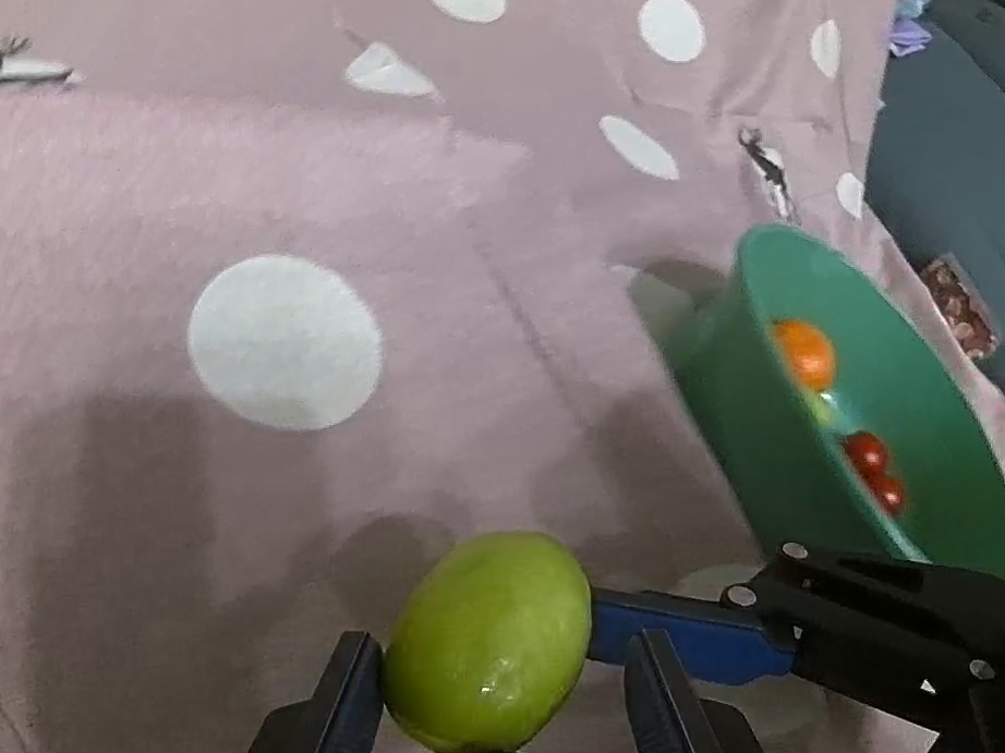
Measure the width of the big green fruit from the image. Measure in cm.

3.3 centimeters

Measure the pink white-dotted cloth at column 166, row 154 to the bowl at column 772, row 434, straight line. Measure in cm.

23.7 centimeters

